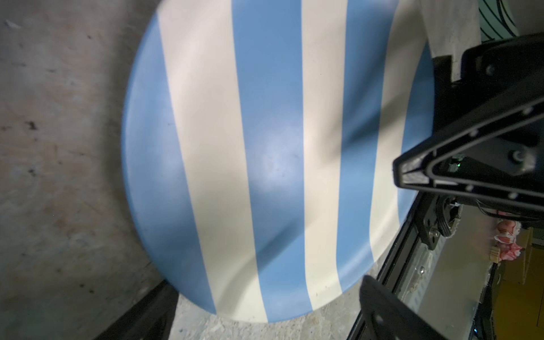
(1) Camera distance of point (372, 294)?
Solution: 83 millimetres
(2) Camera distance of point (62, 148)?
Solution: 72 millimetres
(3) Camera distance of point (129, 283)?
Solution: 87 millimetres
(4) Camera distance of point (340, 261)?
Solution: 147 millimetres
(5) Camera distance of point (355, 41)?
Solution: 108 millimetres
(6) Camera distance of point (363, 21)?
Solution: 107 millimetres
